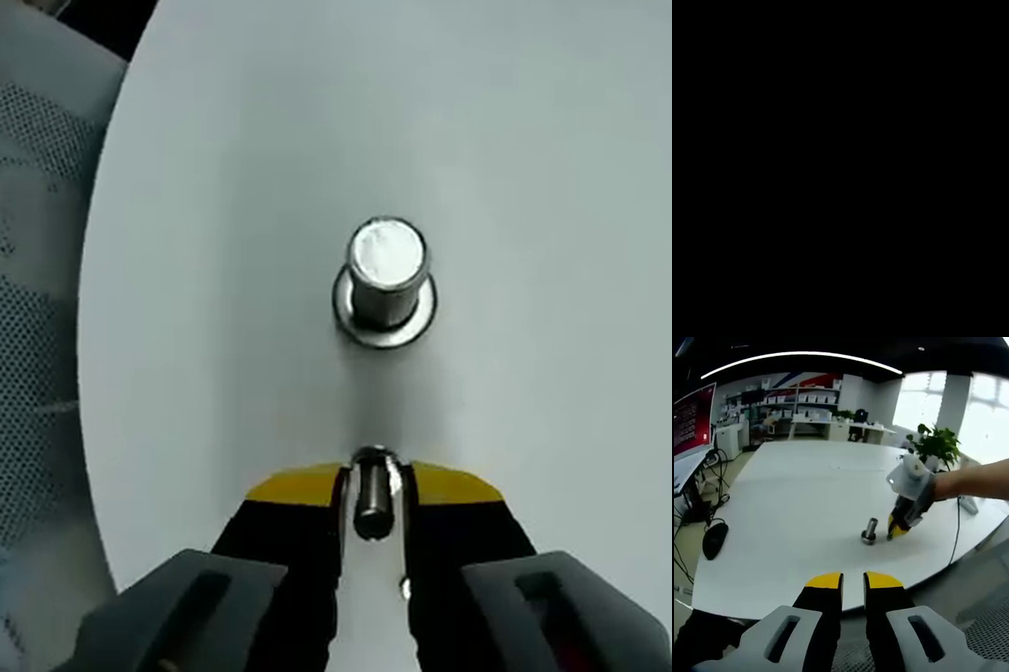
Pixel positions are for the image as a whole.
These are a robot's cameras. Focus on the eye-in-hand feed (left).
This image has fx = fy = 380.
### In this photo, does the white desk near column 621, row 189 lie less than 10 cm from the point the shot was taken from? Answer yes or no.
no

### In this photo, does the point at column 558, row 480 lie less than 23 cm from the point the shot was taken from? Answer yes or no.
yes

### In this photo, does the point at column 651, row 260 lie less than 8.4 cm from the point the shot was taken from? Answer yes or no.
no

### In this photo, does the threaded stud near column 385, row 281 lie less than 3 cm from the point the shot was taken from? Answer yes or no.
no

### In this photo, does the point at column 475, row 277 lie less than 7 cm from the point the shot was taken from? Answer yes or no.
no

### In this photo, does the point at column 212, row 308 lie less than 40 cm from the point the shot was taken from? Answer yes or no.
yes

